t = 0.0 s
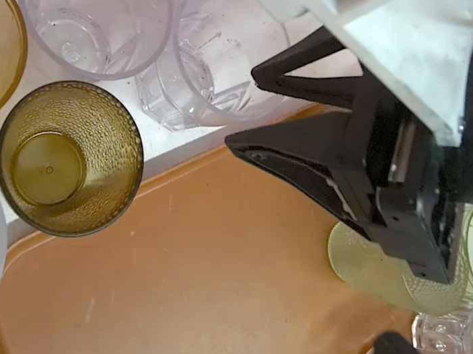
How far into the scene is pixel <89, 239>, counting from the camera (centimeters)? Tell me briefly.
The distance between the lens and pixel <89, 239> is 29.3 centimeters.
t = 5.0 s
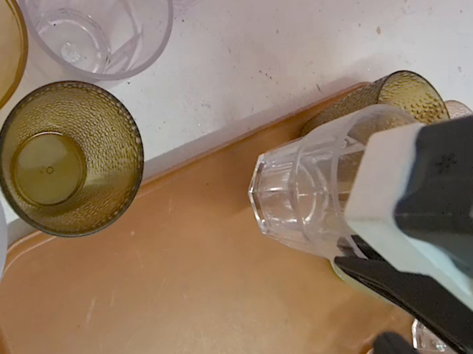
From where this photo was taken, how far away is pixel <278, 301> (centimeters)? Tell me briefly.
Pixel <278, 301> appears at a camera distance of 36.9 centimeters.
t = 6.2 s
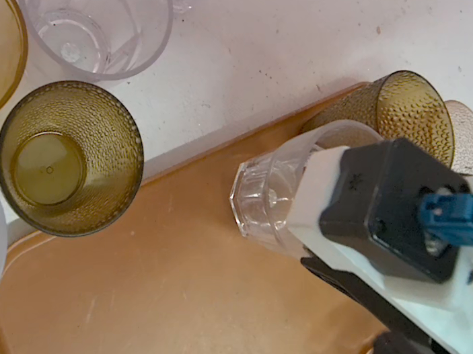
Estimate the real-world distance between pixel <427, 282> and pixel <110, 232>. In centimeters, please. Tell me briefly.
The distance of pixel <427, 282> from pixel <110, 232> is about 20.7 centimeters.
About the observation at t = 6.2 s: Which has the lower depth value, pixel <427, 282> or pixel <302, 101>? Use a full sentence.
Of pixel <427, 282> and pixel <302, 101>, the shallower in depth is pixel <427, 282>.
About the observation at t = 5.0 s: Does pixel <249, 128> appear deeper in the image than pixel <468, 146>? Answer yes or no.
Yes
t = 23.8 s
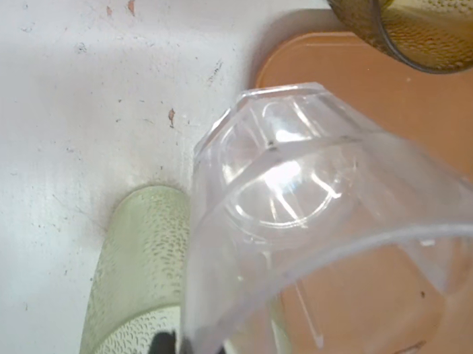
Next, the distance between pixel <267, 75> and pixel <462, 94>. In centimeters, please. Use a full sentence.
The vector from pixel <267, 75> to pixel <462, 94> has a length of 12.8 centimeters.
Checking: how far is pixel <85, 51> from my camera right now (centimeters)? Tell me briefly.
The distance between the lens and pixel <85, 51> is 23.1 centimeters.
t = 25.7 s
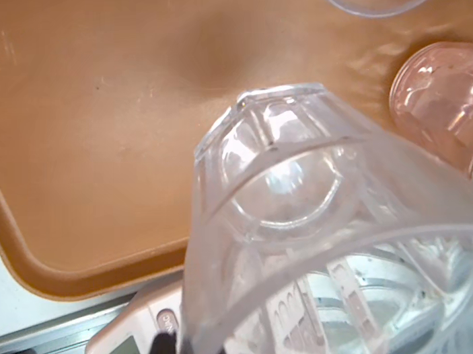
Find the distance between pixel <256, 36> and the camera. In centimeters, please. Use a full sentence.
From where the picture was taken, pixel <256, 36> is about 22.7 centimeters away.
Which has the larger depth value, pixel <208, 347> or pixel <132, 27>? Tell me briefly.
For pixel <208, 347> versus pixel <132, 27>, the deeper object is pixel <132, 27>.
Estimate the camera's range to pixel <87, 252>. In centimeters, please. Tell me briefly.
Pixel <87, 252> lies at roughly 26.4 centimeters from the camera.
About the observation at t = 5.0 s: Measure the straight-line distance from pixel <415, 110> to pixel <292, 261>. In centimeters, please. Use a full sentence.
The direct distance between pixel <415, 110> and pixel <292, 261> works out to 14.2 centimeters.
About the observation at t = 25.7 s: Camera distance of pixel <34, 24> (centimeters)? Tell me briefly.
Judging by eye, pixel <34, 24> is 20.2 centimeters from the camera.
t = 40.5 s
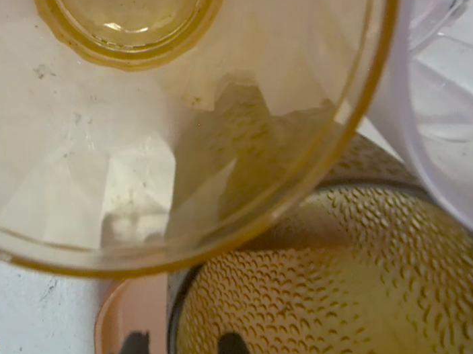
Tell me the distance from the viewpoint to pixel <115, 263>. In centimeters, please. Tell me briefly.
Looking through the camera, pixel <115, 263> is about 7.6 centimeters away.
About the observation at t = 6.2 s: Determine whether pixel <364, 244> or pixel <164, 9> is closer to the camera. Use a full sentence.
Between pixel <364, 244> and pixel <164, 9>, the one closer to the camera is pixel <364, 244>.
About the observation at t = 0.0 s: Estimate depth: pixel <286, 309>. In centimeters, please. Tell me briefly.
The distance between the lens and pixel <286, 309> is 37.2 centimeters.
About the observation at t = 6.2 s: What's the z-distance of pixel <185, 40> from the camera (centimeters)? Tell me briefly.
The camera is separated from pixel <185, 40> by 34.6 centimeters.
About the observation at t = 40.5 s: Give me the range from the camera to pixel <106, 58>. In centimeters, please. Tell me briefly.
Pixel <106, 58> lies at roughly 14.5 centimeters from the camera.
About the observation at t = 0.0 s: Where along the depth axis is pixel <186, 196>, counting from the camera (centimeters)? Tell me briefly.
Measured from the camera, pixel <186, 196> is 33.3 centimeters away.
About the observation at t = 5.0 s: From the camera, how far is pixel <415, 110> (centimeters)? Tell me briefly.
The image puts pixel <415, 110> at a depth of 32.4 centimeters.
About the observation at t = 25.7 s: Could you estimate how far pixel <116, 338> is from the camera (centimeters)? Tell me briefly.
The depth of pixel <116, 338> is 25.4 centimeters.
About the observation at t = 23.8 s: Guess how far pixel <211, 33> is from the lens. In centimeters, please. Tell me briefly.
The camera is separated from pixel <211, 33> by 24.5 centimeters.
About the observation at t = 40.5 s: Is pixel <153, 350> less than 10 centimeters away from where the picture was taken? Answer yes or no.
No
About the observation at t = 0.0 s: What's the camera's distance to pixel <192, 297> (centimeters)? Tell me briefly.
Measured from the camera, pixel <192, 297> is 32.9 centimeters away.
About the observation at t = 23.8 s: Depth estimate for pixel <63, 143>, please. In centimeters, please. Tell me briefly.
Looking through the camera, pixel <63, 143> is about 24.9 centimeters away.
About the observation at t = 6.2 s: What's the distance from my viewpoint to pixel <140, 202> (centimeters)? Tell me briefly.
In camera coordinates, pixel <140, 202> has a depth of 31.4 centimeters.
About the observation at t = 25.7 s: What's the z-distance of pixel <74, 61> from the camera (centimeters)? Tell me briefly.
Pixel <74, 61> lies at roughly 21.4 centimeters from the camera.
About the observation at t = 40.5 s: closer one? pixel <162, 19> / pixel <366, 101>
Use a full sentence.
Between pixel <162, 19> and pixel <366, 101>, the one closer to the camera is pixel <366, 101>.
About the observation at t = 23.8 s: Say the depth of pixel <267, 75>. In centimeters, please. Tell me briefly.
Pixel <267, 75> sits 25.9 centimeters from the camera.
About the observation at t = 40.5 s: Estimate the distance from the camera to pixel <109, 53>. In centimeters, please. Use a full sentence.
Seen from the camera, pixel <109, 53> lies at a depth of 14.5 centimeters.
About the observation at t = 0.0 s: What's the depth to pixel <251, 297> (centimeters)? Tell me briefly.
The camera sees pixel <251, 297> at a depth of 35.6 centimeters.
